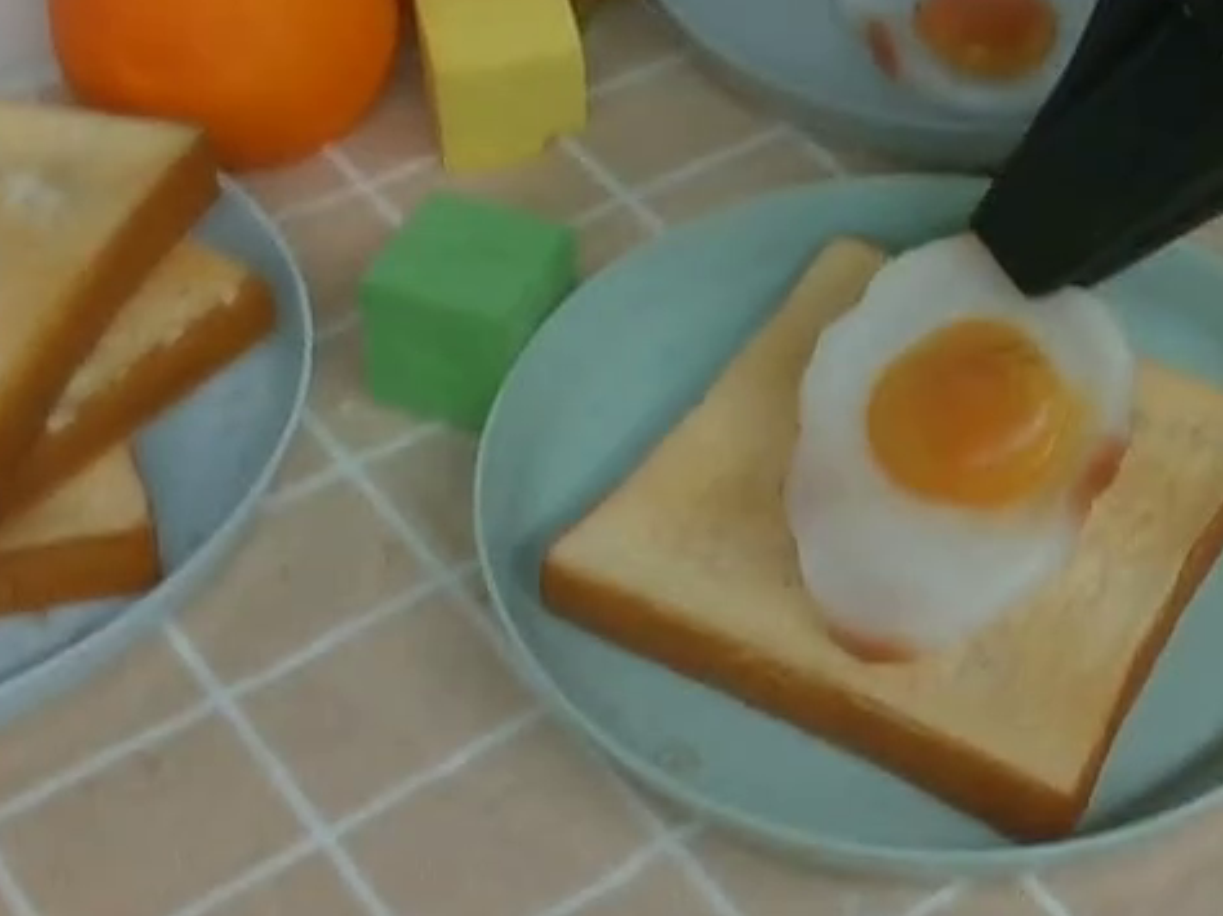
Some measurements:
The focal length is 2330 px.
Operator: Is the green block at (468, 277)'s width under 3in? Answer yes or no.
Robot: Yes.
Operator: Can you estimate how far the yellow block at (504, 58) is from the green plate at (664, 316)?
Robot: 0.081m.
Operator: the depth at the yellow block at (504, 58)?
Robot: 0.561m.
